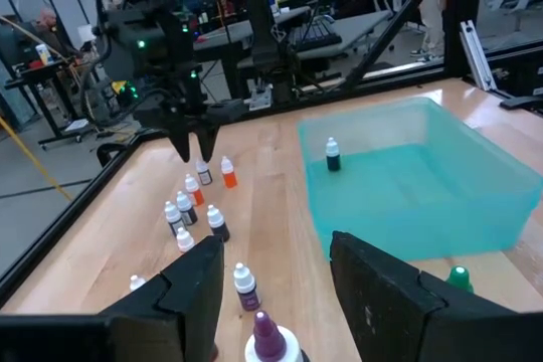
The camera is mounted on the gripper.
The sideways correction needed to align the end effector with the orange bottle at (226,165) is 38 mm left.
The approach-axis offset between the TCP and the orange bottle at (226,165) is 381 mm.
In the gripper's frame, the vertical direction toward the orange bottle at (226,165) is down.
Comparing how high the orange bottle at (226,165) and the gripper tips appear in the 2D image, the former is higher.
